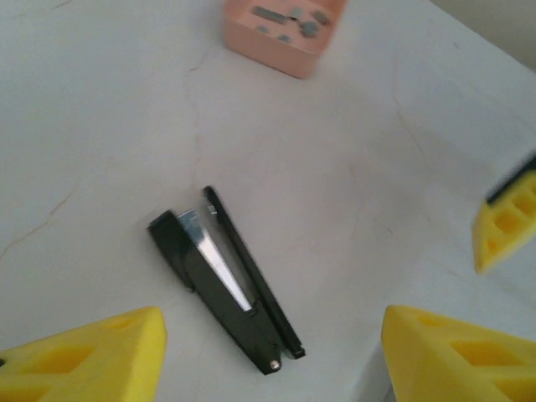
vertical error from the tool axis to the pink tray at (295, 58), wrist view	56 millimetres up
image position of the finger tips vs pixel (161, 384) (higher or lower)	Higher
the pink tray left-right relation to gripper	Right
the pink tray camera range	377 millimetres
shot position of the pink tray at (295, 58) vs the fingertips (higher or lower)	Higher
